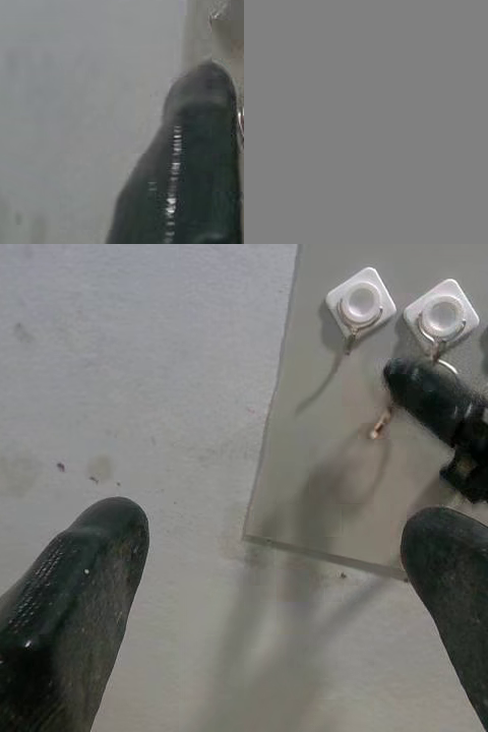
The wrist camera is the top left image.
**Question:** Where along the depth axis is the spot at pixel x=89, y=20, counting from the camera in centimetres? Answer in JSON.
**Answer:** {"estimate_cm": 29.5}

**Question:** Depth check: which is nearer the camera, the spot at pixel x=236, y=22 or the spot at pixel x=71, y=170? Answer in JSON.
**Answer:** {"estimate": "spot at pixel x=236, y=22"}

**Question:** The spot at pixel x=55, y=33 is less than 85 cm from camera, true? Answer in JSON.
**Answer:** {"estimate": true}

